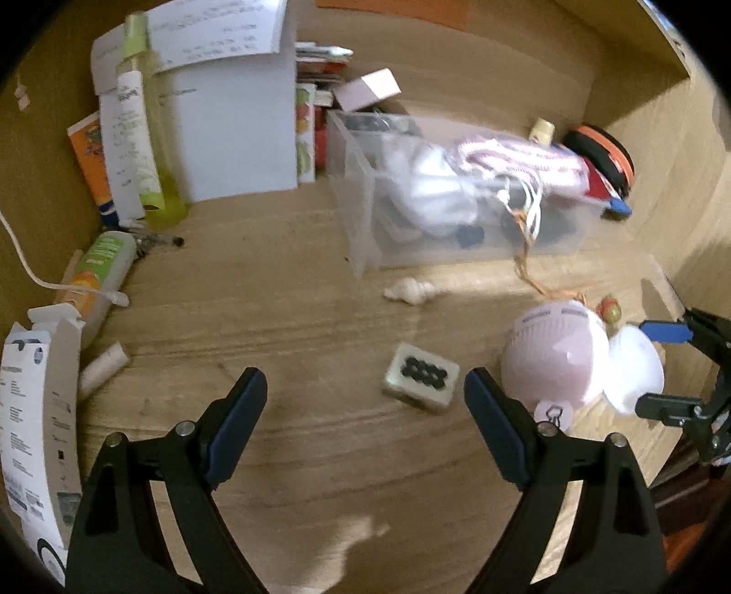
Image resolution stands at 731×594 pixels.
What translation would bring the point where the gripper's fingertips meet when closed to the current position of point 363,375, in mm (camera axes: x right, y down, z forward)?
(0, 7, 13)

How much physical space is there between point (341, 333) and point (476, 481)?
11.1 cm

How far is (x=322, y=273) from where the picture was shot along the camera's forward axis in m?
0.191

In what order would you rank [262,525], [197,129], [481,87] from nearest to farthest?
[262,525], [197,129], [481,87]

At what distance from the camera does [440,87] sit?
12.44 inches

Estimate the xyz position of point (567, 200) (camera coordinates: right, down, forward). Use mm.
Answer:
(163, -77, 174)

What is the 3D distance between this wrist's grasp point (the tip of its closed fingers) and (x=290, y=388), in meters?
0.040

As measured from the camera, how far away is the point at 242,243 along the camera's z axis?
206mm

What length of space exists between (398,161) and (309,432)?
0.164 metres

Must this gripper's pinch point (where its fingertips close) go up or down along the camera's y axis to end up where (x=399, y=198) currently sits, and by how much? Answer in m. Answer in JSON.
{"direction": "up", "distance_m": 0.088}

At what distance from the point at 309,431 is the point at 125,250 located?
20.0cm

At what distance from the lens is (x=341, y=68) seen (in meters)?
0.202

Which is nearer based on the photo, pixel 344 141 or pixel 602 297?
pixel 344 141

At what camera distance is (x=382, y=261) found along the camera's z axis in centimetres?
19.0

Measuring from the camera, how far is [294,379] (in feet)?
0.454

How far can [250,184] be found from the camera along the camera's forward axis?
25.3 centimetres

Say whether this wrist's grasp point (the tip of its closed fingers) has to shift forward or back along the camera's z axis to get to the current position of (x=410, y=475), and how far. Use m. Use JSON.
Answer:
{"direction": "back", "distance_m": 0.021}

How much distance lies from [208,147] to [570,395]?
12.92 inches

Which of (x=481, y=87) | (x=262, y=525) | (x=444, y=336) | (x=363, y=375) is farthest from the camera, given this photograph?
(x=481, y=87)

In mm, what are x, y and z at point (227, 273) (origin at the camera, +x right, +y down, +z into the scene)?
(-98, -15, 183)

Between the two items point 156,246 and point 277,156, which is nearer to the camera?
point 156,246

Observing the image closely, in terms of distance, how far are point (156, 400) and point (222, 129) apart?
230mm

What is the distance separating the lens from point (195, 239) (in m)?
0.207

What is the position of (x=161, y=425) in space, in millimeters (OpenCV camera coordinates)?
(-108, 69, 108)

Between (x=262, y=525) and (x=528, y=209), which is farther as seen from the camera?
(x=528, y=209)

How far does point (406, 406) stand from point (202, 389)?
0.109 meters

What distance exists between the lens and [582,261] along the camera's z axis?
0.781ft
